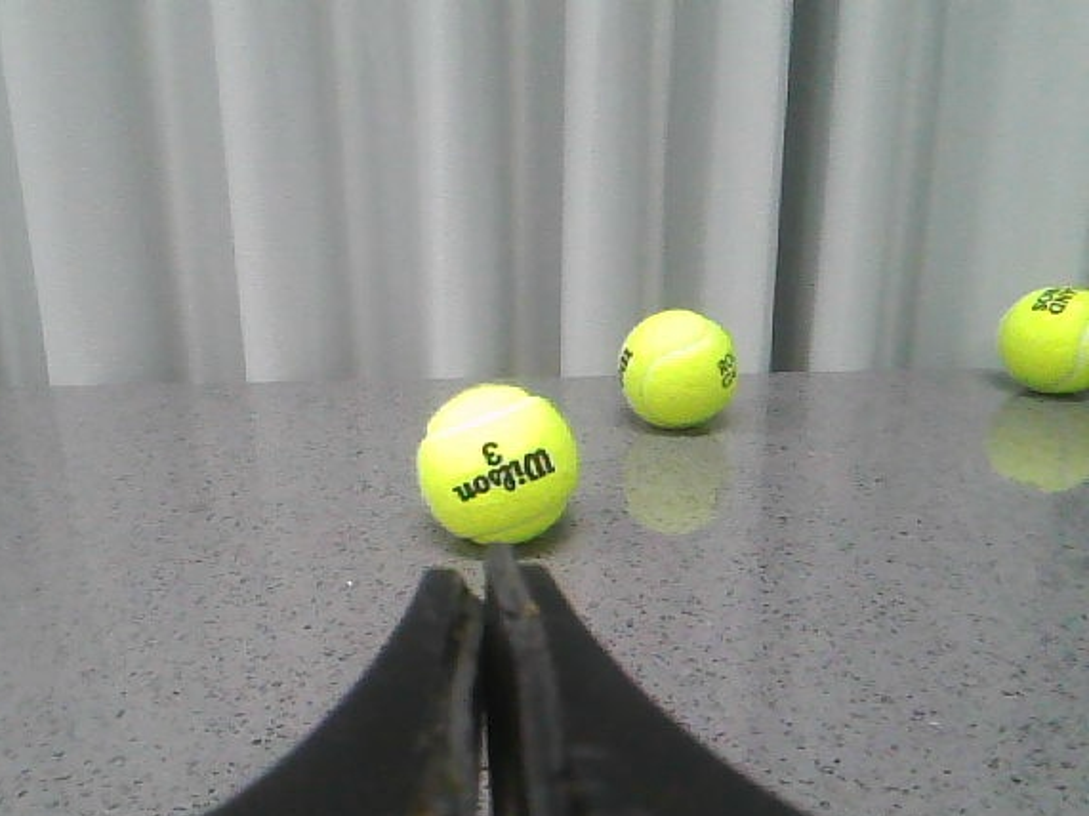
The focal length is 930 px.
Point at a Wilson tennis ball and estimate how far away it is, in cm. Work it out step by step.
Position in the image: (1044, 328)
Edges: (1043, 288), (1043, 391)
Span in the image = 391 - 288 = 103 px
Actual span ≈ 6.3 cm
Depth = focal length × actual span / span in the image = 930 × 6.3 / 103 = 56.9 cm
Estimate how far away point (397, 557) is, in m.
0.396
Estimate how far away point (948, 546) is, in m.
0.390
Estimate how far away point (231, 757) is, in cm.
27.3
